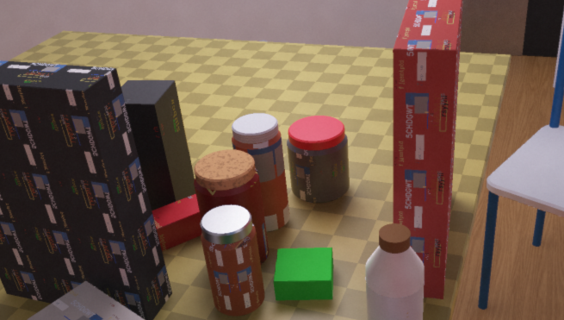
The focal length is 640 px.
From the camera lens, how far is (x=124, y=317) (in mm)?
644

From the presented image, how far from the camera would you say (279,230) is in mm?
854

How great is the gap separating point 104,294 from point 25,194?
0.135 metres

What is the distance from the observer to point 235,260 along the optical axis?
0.674m

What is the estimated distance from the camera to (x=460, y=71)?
1.245 metres

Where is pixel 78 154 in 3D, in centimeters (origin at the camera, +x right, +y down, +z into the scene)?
(-19.7, -0.5, 62.0)

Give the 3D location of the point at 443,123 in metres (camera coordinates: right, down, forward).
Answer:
(0.153, -0.034, 0.601)

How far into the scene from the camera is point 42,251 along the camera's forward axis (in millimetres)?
722

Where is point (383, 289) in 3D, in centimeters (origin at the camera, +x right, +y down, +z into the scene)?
(9.8, 12.4, 60.5)

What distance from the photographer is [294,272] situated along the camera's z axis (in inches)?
28.80

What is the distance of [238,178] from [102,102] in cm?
18.3

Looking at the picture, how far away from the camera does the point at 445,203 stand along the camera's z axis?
0.646m

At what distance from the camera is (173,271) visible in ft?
2.632

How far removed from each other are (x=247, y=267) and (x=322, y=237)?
172 mm

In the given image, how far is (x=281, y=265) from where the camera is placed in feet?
2.447
